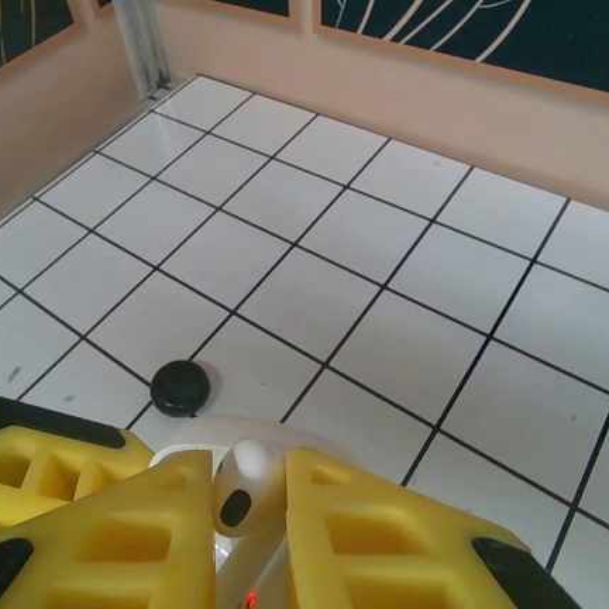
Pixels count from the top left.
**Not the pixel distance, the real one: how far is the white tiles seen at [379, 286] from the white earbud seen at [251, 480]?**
0.451 m

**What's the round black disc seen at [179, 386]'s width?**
0.048 m

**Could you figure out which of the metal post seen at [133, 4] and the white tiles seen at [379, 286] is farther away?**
the metal post

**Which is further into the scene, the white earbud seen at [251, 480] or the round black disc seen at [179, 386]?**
the round black disc

